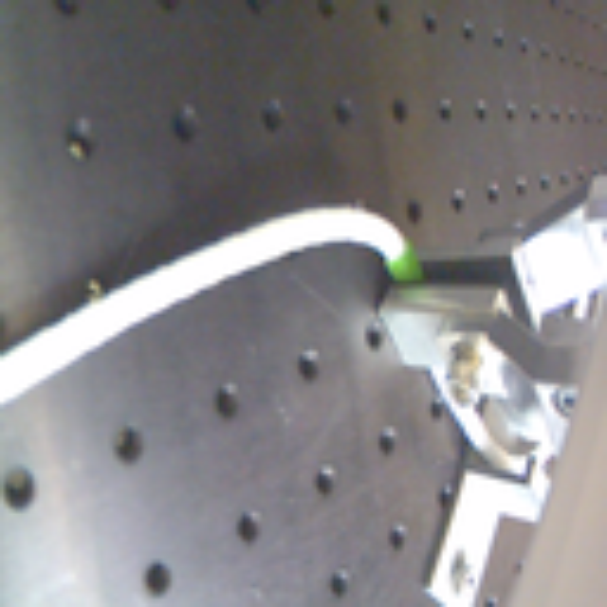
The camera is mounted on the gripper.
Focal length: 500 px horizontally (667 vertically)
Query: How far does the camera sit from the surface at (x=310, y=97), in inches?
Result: Close to 5.2 in.
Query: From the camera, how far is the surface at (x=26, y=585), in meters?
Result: Somewhere near 0.087 m.
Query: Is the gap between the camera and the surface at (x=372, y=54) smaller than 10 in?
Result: Yes
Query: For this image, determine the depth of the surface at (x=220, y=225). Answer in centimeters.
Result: Looks like 11.6 cm.
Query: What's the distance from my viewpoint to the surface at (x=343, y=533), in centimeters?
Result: Maybe 13.7 cm.
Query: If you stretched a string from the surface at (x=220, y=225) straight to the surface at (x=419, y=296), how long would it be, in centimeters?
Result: About 5.5 cm, straight-line.
